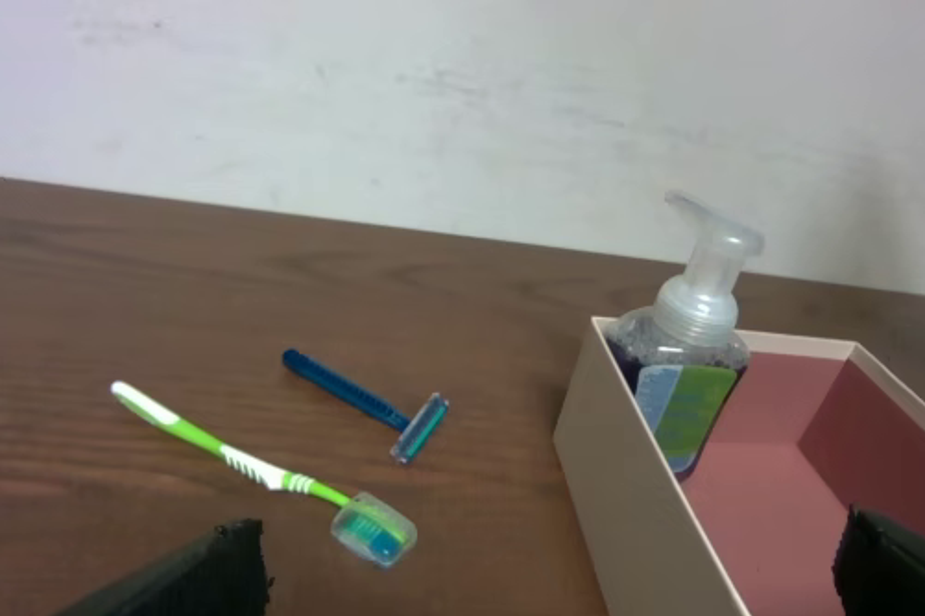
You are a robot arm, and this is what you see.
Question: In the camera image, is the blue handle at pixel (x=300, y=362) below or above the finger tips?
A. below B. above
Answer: B. above

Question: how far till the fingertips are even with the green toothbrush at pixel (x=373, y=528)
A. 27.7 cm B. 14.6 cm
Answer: B. 14.6 cm

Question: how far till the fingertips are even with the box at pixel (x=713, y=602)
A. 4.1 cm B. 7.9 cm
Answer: B. 7.9 cm

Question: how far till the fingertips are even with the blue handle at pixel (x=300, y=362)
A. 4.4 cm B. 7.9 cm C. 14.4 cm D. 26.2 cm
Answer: D. 26.2 cm

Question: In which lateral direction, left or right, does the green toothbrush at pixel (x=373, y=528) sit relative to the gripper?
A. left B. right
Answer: A. left

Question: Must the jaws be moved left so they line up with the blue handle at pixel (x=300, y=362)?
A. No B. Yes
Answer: B. Yes

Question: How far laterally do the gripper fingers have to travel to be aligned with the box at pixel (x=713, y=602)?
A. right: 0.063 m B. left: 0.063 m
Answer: A. right: 0.063 m

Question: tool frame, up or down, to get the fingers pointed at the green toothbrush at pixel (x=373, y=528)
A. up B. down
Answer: B. down

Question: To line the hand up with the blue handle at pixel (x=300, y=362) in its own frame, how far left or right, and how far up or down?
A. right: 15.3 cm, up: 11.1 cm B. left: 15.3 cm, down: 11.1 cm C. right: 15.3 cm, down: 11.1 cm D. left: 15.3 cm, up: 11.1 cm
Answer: B. left: 15.3 cm, down: 11.1 cm

